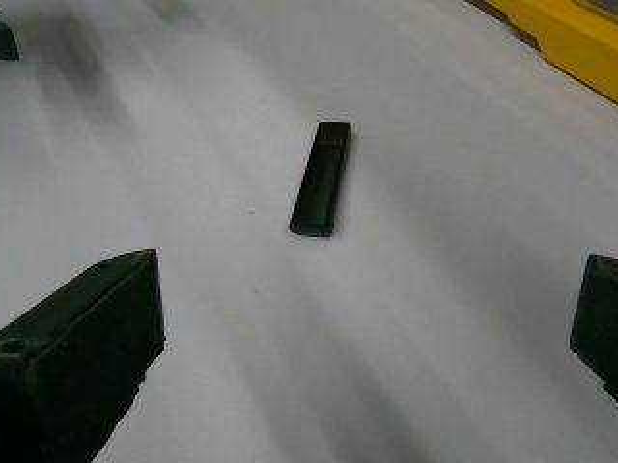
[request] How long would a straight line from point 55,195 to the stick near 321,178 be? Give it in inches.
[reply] 5.6 inches
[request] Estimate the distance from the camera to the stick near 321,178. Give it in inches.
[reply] 7.4 inches
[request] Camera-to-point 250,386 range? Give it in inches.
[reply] 6.1 inches
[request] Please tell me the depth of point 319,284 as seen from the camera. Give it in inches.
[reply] 6.7 inches
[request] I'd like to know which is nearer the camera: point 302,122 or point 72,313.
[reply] Point 72,313
